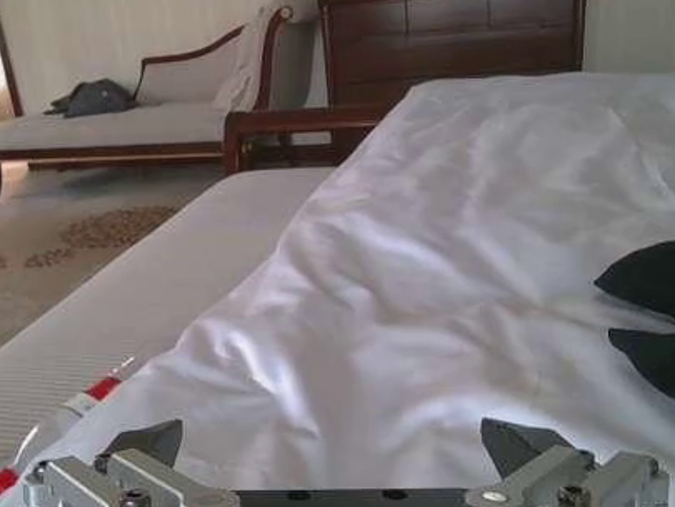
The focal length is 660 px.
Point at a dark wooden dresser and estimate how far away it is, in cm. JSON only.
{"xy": [497, 24], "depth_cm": 286.9}
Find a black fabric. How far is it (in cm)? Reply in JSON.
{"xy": [97, 97], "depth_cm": 366.1}
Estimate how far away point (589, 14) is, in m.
3.164
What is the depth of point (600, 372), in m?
0.388
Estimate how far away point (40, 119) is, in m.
3.584
